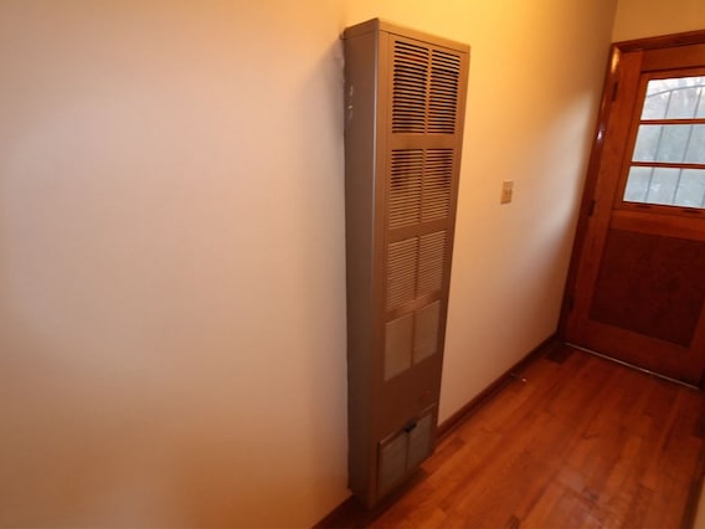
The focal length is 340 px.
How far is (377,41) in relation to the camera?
866 mm

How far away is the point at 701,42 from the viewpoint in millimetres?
2024

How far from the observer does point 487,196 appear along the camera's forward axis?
65.9 inches

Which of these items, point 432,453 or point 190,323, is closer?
point 190,323

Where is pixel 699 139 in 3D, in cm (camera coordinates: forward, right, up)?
(209, 205, 74)

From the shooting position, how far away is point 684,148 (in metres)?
2.15

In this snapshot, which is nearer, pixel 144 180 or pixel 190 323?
pixel 144 180

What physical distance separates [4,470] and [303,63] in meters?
1.14

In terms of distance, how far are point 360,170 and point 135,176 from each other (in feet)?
1.86

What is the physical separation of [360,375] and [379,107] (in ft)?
2.80

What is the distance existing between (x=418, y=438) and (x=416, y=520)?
1.16 ft

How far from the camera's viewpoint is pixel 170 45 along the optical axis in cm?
71

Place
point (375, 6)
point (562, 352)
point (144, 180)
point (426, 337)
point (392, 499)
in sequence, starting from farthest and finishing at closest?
point (562, 352) > point (392, 499) > point (426, 337) > point (375, 6) > point (144, 180)

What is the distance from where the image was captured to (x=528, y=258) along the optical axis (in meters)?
2.15

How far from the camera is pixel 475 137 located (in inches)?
59.1

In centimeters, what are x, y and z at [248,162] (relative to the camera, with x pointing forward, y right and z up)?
(88, -27, 26)

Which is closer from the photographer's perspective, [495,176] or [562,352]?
[495,176]

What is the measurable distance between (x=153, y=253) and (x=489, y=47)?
1501 millimetres

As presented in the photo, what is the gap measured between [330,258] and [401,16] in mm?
816

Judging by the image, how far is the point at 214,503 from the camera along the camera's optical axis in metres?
1.03

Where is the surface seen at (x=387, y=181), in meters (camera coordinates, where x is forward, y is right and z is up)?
(0.99, 0.10, 0.24)

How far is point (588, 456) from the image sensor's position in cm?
180

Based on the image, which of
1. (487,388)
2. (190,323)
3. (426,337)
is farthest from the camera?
(487,388)
